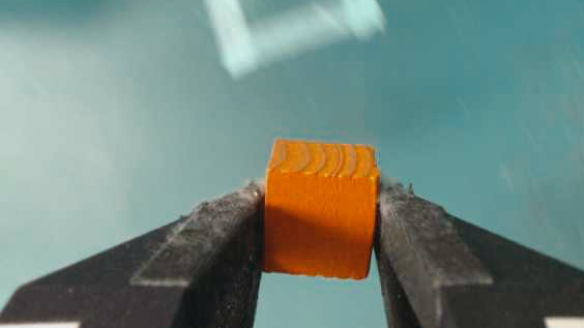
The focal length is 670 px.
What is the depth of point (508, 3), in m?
0.271
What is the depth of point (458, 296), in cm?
8.6
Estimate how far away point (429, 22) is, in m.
0.276
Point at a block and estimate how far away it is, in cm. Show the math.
Pixel: (319, 210)
Opposite edges: (315, 275), (325, 142)
Size in the image = sqrt((325 - 315)**2 + (275 - 142)**2) = 133 px
Real size ~ 2.8 cm
Depth = focal length * real size / size in the image = 670 * 2.8 / 133 = 14.1 cm
